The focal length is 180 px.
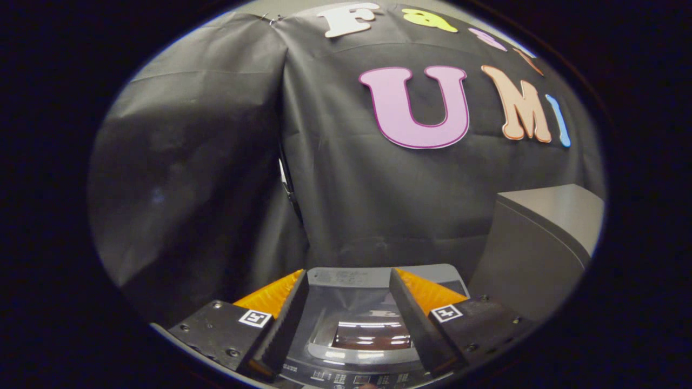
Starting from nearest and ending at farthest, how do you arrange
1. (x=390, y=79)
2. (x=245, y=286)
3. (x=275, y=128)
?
(x=390, y=79) → (x=245, y=286) → (x=275, y=128)

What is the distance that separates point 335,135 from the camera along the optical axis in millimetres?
326

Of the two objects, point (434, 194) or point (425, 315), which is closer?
point (425, 315)

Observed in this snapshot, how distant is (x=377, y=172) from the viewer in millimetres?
339

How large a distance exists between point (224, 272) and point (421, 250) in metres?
0.429

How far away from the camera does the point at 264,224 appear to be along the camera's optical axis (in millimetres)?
352

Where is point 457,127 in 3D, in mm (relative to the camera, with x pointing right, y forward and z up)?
(206, 267, 164)

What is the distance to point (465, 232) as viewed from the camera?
13.38 inches

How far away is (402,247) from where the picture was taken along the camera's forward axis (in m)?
0.371

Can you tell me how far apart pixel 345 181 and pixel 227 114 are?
28.8cm

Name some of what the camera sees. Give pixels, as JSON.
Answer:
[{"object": "washer", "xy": [351, 324]}, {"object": "glossy window", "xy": [370, 333]}, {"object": "grey box-shaped cabinet", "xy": [540, 243]}]

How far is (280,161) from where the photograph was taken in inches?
14.83

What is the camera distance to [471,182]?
0.306 metres

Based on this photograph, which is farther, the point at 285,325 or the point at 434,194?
the point at 434,194

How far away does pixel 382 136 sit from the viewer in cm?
31.8

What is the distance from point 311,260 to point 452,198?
0.355m

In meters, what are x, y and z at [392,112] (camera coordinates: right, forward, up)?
(0.077, 0.286, 0.192)

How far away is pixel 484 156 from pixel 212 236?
0.571 metres
